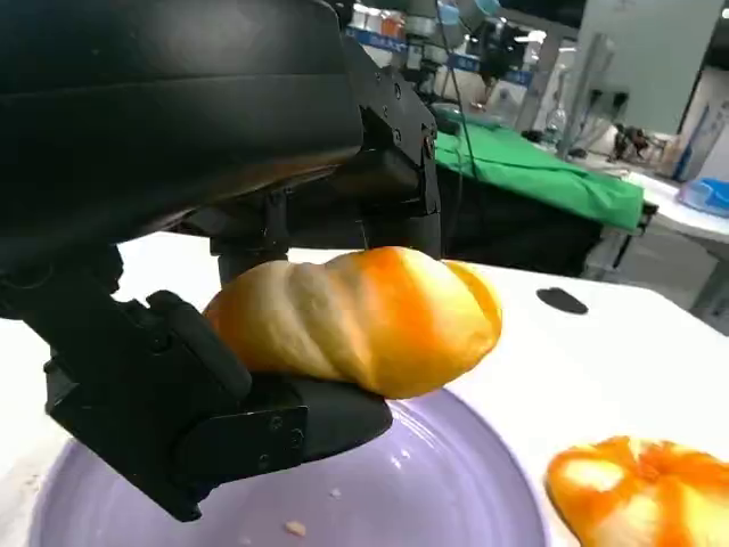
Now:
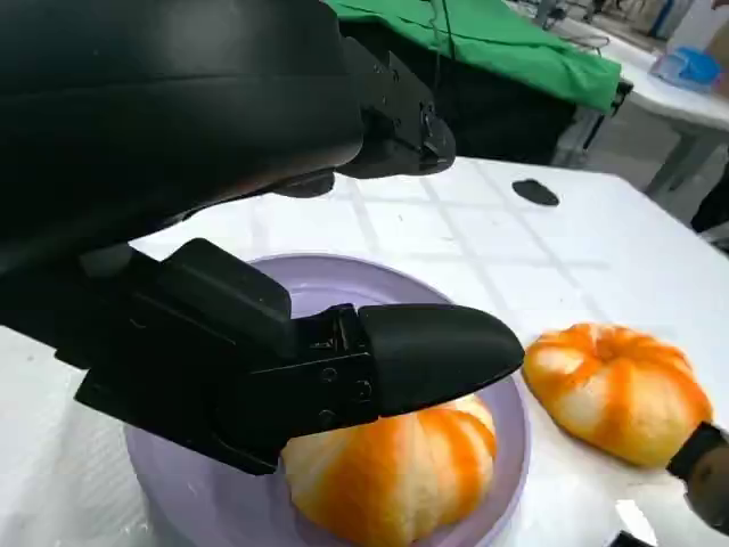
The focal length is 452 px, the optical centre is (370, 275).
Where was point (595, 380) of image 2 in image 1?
[639, 501]
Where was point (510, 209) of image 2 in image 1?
[534, 315]
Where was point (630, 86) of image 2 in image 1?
[655, 206]
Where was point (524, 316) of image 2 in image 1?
[549, 425]
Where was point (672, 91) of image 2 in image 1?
[701, 216]
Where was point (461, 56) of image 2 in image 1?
[484, 177]
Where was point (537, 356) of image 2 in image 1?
[563, 467]
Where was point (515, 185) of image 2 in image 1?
[539, 292]
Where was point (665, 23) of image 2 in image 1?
[686, 169]
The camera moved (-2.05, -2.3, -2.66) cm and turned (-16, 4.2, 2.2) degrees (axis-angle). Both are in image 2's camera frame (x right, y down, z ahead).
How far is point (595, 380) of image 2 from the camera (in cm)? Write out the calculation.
In image 1: (639, 501)
Lens distortion: small
With the camera's turn undone = (639, 501) rotated by (16, -4.2, -2.2) degrees = (580, 346)
Shift in y = 346 - 380 = -34 px
Pixels from centre = 346 - 275 = 71 px
Depth = (focal length · move down - pixels from centre · move ahead) / shift = (452 · (-2.3) - 71 · (-2.66)) / (-34) = (-1039.6 - (-188.86)) / (-34) = -850.74 / (-34) = 25.0 cm
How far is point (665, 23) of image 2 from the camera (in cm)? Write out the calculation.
In image 1: (686, 169)
Lens distortion: small
With the camera's turn undone = (686, 169) rotated by (16, -4.2, -2.2) degrees = (664, 19)
Shift in y = 19 - 23 = -4 px, too small to triangulate
Depth by eye ≈ 562.4 cm
